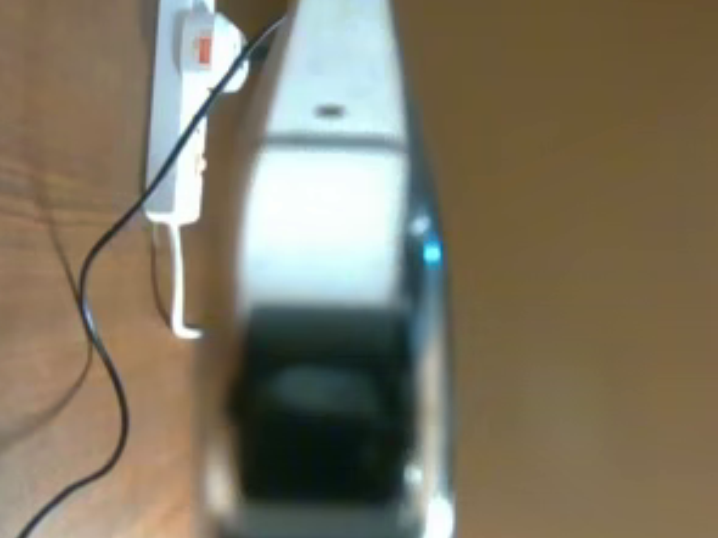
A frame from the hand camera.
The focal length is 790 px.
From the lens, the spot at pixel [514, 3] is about 91 centimetres away.
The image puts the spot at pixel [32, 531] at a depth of 45 centimetres.
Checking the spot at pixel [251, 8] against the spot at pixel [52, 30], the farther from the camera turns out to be the spot at pixel [251, 8].
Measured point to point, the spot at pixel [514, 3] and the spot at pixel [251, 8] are 31 centimetres apart.
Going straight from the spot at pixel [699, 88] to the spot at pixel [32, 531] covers 79 centimetres.
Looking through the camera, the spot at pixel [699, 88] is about 88 centimetres away.
